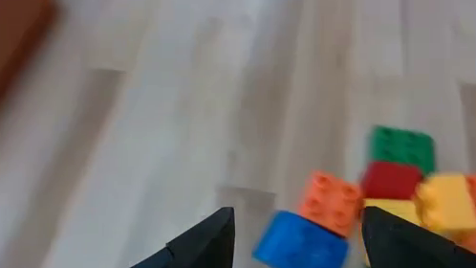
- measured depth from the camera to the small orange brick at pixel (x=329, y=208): 18.5 centimeters
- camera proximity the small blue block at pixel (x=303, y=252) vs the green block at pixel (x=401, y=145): the small blue block
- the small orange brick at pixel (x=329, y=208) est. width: 3.4 centimeters
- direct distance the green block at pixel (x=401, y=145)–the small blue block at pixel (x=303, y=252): 9.5 centimeters
